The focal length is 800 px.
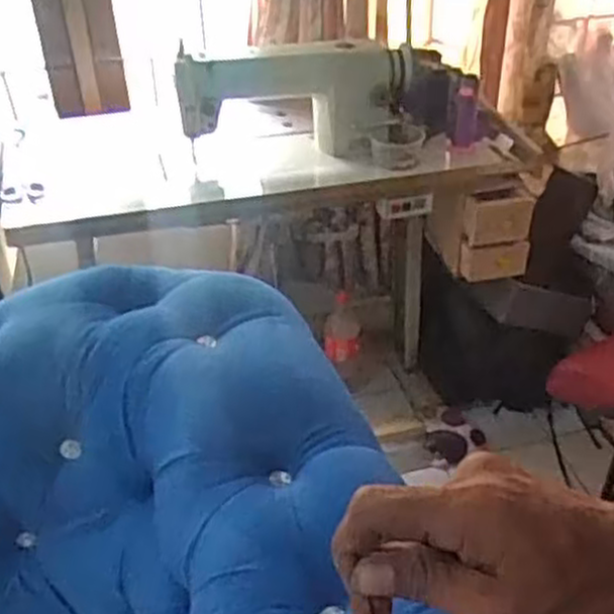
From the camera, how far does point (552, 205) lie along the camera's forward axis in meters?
1.847

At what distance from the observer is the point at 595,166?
190.5cm

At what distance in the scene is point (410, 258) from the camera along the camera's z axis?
171.0 centimetres

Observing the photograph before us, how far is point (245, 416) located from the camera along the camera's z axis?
0.734 m

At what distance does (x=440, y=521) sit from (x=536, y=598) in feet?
0.157

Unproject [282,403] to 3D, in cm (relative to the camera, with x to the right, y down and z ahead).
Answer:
(-2.1, 9.0, 74.5)

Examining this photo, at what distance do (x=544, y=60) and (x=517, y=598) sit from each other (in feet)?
6.125

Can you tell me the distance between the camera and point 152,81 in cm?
183.1

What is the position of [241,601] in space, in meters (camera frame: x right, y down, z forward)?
(-0.048, 0.223, 0.608)

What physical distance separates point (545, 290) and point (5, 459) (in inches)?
51.69

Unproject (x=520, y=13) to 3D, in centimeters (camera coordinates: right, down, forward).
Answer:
(48.4, -65.8, 179.1)

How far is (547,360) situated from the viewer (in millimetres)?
1932

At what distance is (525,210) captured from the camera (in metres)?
1.628

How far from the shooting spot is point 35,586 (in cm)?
89.7

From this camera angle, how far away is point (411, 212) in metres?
1.628

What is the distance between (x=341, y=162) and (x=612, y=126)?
2.882 ft

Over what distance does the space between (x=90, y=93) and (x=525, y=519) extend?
5.535ft
